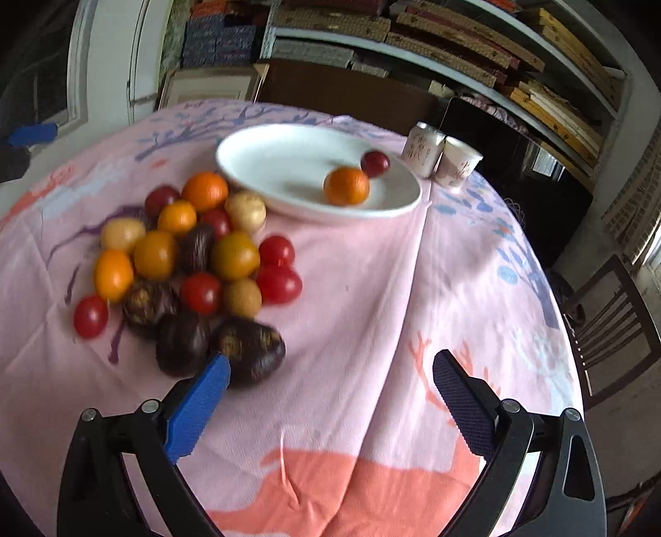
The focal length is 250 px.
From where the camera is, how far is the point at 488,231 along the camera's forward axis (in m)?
0.316

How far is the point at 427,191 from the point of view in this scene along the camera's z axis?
367 millimetres

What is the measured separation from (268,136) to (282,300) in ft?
0.946

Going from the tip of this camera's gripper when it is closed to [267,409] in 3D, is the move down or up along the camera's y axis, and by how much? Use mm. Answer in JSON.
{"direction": "down", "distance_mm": 35}

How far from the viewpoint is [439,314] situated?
200 millimetres

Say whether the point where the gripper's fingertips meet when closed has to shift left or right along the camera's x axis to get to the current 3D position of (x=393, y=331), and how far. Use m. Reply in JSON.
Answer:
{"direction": "right", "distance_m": 0.044}

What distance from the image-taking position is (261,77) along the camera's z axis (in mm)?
891

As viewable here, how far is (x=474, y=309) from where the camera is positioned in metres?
0.213

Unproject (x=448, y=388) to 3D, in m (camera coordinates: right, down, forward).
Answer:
(0.049, 0.045, 0.092)

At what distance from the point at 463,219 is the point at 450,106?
2.844 ft

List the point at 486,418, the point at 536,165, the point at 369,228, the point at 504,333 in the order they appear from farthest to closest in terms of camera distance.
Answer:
the point at 536,165 > the point at 369,228 > the point at 504,333 > the point at 486,418

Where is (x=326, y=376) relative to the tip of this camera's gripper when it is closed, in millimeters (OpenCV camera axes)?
(-5, 22, 19)

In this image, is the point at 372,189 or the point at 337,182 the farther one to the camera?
the point at 372,189

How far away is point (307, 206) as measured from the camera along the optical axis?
201 mm

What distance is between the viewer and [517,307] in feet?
0.748

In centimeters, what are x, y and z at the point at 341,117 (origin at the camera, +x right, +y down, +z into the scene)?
(2.3, -41.3, 54.7)

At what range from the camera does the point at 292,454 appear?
112 millimetres

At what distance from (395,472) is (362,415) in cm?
4.3

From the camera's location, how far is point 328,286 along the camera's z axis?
7.85 inches

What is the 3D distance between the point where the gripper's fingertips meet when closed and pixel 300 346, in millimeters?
37

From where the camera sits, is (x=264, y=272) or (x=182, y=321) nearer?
(x=182, y=321)

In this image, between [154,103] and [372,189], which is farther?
[154,103]

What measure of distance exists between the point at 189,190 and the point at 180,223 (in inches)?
1.46

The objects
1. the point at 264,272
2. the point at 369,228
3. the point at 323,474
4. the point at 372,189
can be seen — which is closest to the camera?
the point at 323,474

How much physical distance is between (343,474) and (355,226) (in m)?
0.221

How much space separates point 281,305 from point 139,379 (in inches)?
4.41

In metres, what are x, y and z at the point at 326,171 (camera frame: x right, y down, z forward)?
(-0.007, -0.150, 0.323)
